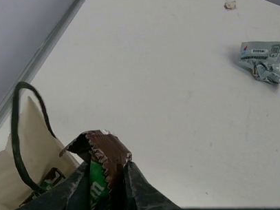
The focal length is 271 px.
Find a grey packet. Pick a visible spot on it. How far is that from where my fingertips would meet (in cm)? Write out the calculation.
Where the fingertips would meet: at (108, 167), depth ≈ 14.9 cm
Grey packet: at (262, 60), depth ≈ 49.2 cm
Ahead = object depth - fingertip depth = 49.2 - 14.9 = 34.3 cm
Right of the fingertips ≈ 27.1 cm
Down from the fingertips ≈ -15.7 cm
Straight-line distance = √(ahead² + right² + down²) = √(34.3² + 27.1² + (-15.7)²) = 46.4 cm
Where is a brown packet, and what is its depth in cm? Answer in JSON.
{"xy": [102, 151], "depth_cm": 13.3}
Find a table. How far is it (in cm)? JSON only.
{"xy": [164, 120], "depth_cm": 45.5}
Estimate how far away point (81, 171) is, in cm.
12.8
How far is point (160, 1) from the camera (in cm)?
54.1
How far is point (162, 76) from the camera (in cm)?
48.2
